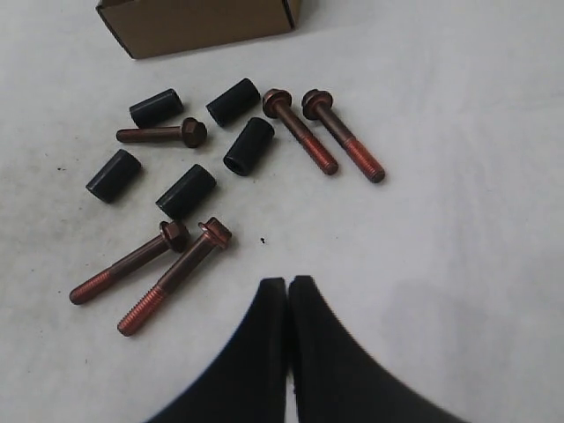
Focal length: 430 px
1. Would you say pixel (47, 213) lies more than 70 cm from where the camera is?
No.
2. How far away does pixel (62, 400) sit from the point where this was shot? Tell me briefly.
21.0 cm.
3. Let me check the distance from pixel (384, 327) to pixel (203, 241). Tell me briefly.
Around 10.2 cm, point to point.
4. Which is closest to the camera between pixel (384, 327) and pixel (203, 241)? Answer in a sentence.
The closer one is pixel (384, 327).
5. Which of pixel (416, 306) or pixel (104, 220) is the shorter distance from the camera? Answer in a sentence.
Pixel (416, 306) sits closer.
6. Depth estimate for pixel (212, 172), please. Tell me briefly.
26.7 cm or so.
